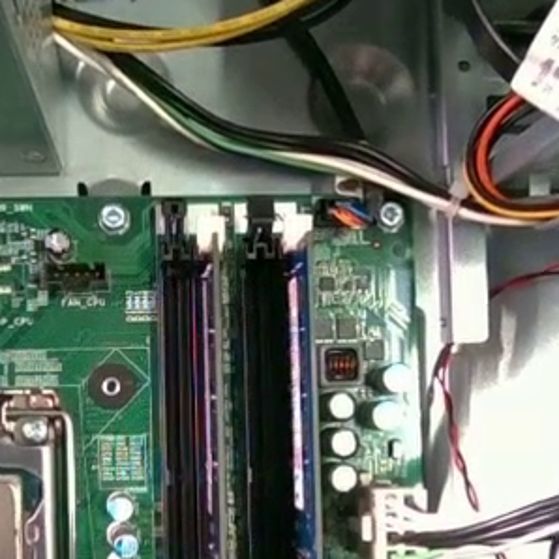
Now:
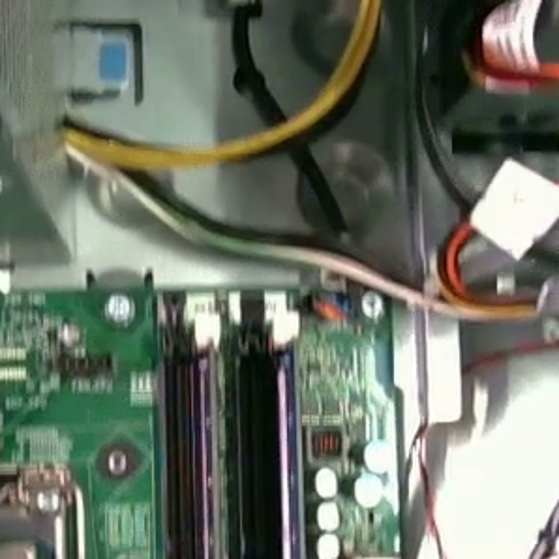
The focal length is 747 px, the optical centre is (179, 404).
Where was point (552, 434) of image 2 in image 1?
out of view
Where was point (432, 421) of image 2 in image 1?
[456, 344]
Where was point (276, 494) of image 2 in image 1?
[287, 419]
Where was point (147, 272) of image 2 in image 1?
[144, 184]
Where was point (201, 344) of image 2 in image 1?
[204, 249]
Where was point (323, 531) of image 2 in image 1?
[339, 459]
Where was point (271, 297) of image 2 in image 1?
[280, 206]
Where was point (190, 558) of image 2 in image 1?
[191, 491]
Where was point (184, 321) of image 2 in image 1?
[185, 230]
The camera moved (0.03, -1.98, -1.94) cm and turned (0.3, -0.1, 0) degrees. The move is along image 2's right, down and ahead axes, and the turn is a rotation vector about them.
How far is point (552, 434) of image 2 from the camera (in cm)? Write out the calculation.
In image 1: out of view, so can't triangulate
Estimated depth ≈ 23.2 cm
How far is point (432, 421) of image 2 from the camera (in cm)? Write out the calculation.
In image 1: (456, 344)
Lens distortion: small
Without the rotation = (456, 344) rotated by (-0.3, 0.1, 0) degrees = (457, 348)
Disparity in y = 348 − 421 = -73 px
Pixels from centre = 348 − 404 = -56 px
Depth = (focal length × move down − pixels from centre × move ahead) / disparity = (747 × (-1.98) − (-56) × (-1.94)) / (-73) = (-1479.06 − 108.64) / (-73) = -1587.7 / (-73) = 21.7 cm
